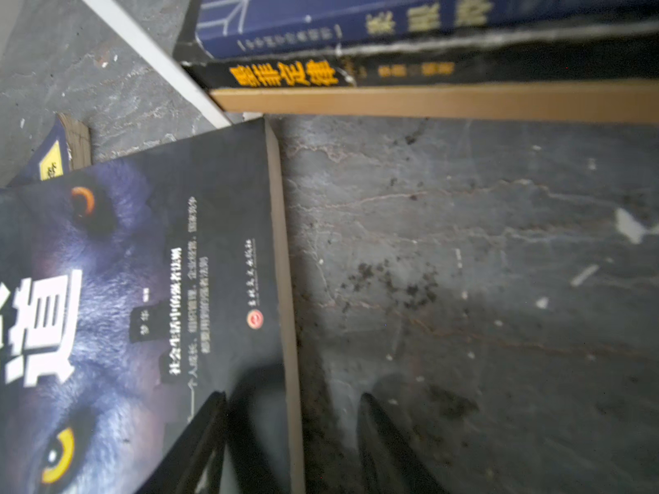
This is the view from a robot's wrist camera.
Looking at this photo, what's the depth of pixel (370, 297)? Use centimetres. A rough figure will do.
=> 11 cm
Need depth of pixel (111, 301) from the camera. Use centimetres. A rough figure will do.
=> 11 cm
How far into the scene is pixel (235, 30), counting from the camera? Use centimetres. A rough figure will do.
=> 8 cm
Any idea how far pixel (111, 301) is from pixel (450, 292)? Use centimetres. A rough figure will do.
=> 14 cm
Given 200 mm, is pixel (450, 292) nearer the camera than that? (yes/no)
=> Yes
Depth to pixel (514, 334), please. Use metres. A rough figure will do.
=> 0.09 m
